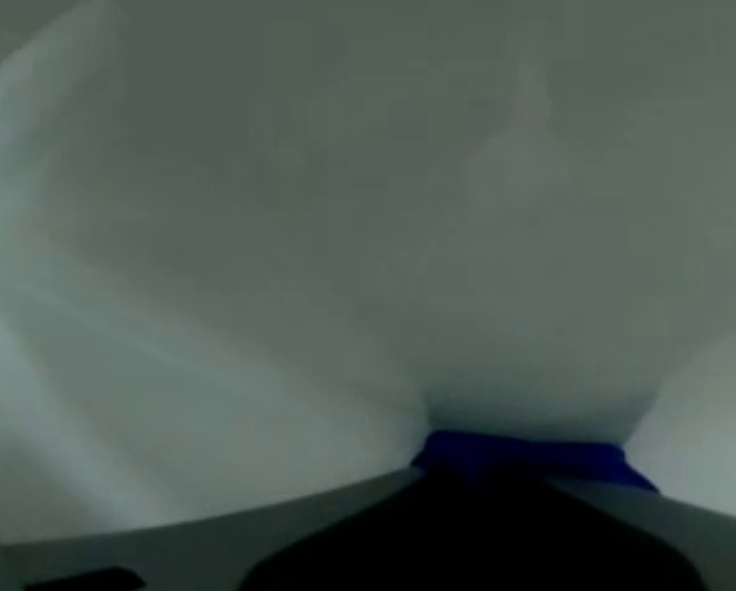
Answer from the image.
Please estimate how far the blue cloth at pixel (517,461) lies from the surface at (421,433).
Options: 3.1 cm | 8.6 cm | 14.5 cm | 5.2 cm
3.1 cm
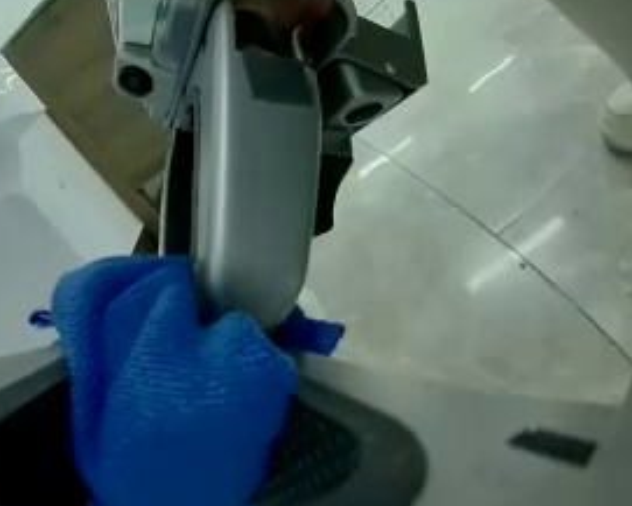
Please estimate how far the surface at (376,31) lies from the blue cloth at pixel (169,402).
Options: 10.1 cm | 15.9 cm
15.9 cm
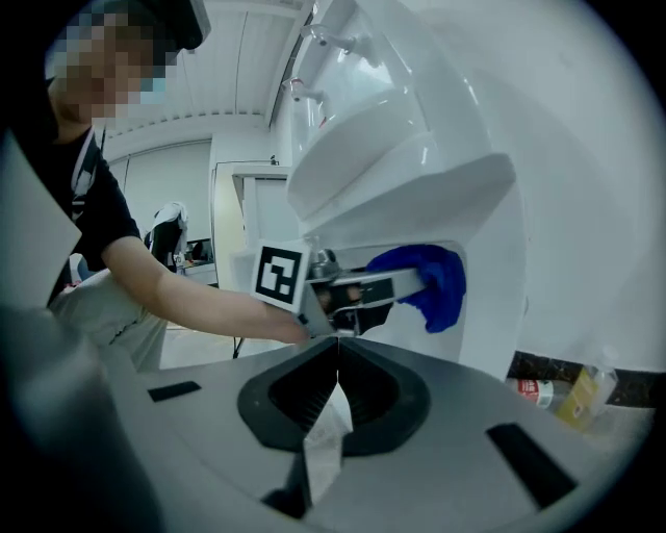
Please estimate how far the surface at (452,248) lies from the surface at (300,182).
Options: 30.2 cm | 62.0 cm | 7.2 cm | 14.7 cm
14.7 cm
